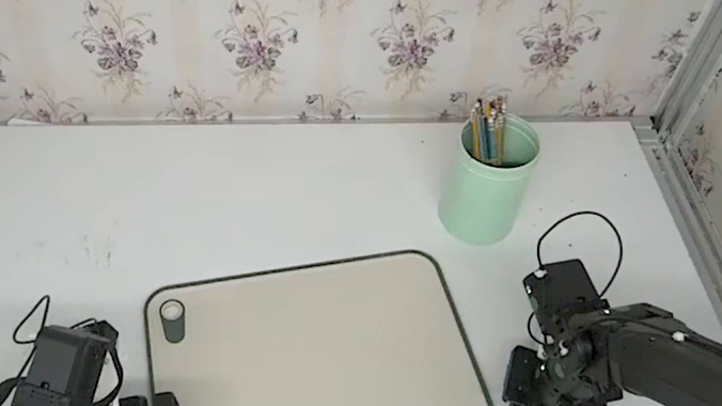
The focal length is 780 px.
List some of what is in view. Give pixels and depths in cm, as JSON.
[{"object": "mint green pencil cup", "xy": [484, 194], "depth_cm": 102.8}, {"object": "beige green-rimmed cutting board", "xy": [325, 365], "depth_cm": 96.6}, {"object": "coloured pencils bundle", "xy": [487, 119], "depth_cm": 99.3}]
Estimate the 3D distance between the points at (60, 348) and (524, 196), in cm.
66.7
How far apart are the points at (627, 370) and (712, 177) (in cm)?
68.2
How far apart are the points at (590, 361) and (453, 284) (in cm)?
36.3
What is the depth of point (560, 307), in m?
0.754
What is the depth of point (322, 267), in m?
1.058
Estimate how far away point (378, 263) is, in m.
1.056
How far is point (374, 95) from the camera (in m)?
1.238
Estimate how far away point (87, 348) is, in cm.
69.0
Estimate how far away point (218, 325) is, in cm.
99.4
